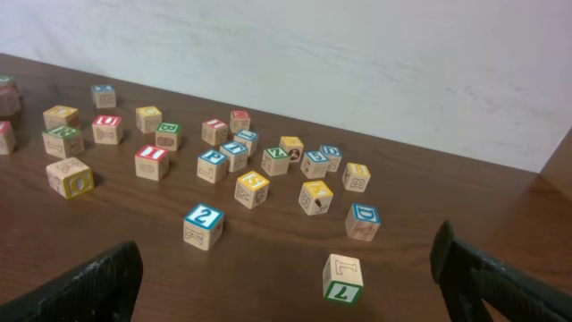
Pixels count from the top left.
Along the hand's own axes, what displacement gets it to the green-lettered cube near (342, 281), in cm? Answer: 5.3 to the right, then 13.7 down, then 12.0 forward
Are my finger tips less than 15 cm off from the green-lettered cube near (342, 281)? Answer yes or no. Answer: No.
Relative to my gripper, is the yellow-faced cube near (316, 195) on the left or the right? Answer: right
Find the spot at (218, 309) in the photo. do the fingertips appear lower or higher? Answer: Higher.
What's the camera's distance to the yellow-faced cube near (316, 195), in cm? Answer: 35.8
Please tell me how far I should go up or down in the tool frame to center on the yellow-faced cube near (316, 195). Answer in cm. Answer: 11.8 down
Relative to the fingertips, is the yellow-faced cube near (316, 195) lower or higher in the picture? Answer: Higher.
